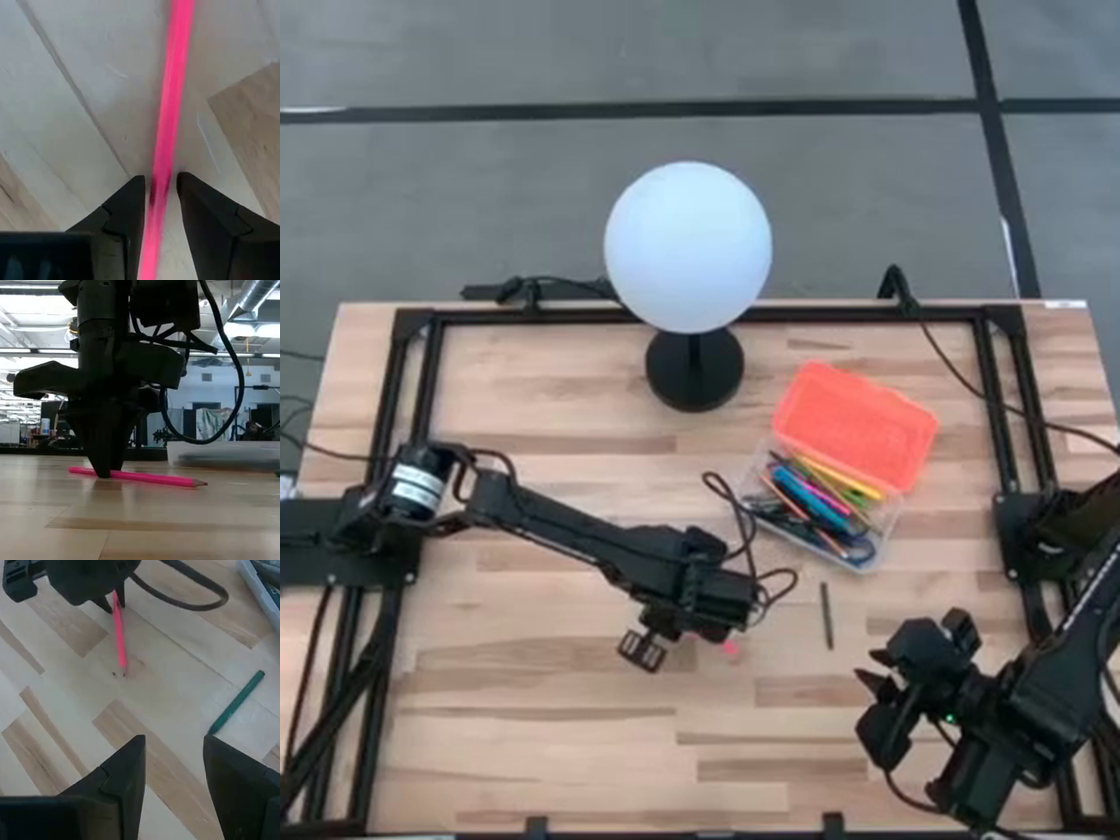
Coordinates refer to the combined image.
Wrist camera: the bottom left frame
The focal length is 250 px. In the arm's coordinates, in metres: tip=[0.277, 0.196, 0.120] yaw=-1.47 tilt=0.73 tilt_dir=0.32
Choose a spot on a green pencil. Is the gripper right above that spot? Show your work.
Green pencil: at (236, 702)
Where the gripper would land: (190, 770)
Offset right in the image ≈ 0.049 m
Offset up in the image ≈ 0.066 m
Image right, in the arm's axes = (cos(yaw), sin(yaw)) = (cos(-1.47), sin(-1.47)) = (0.101, -0.995)
Image up, in the arm's axes = (-sin(yaw), cos(yaw)) = (0.995, 0.101)
Move = offset right * image right + offset up * image up = 0.049 * (0.101, -0.995) + 0.066 * (0.995, 0.101) = (0.071, -0.042) m
Target = tip + move = (0.277, 0.196) + (0.071, -0.042) = (0.348, 0.154) m
Distance to move = sqrt(0.071^2 + (-0.042)^2) = 0.082 m
Lined up (within 0.02 m)? 0.082 >= 0.02, so no
